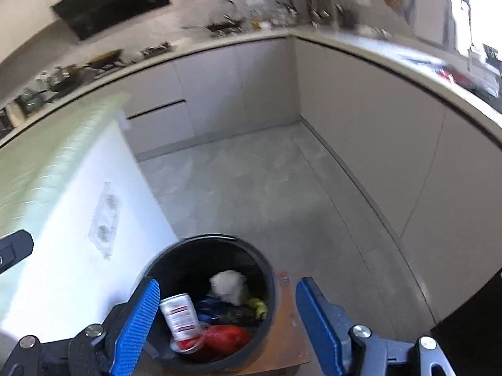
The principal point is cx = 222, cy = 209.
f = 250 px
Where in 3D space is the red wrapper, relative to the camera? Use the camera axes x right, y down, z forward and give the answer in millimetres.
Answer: (5, 196, 374)
